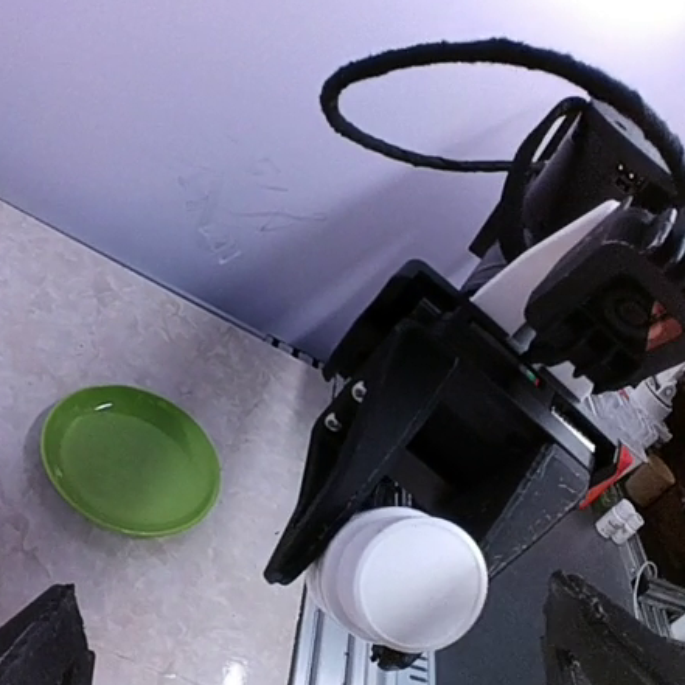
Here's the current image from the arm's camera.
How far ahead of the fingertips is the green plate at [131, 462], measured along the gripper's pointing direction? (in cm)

27.9

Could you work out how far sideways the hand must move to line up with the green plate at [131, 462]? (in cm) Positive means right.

-14.4

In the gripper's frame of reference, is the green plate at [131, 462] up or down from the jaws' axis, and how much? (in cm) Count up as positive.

-18.5

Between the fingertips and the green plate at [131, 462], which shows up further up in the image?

the green plate at [131, 462]

